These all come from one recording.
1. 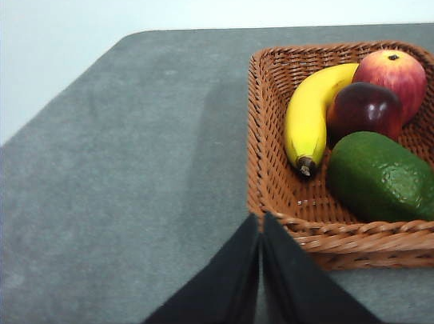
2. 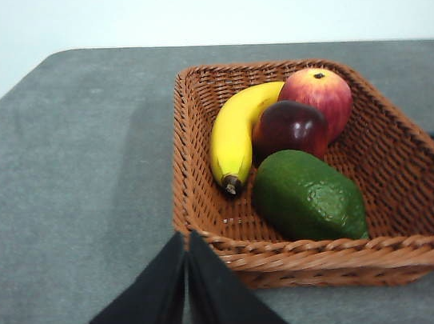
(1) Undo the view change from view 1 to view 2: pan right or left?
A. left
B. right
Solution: A
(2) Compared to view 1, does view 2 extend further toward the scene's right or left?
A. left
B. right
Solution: B
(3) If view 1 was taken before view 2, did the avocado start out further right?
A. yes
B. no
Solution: A
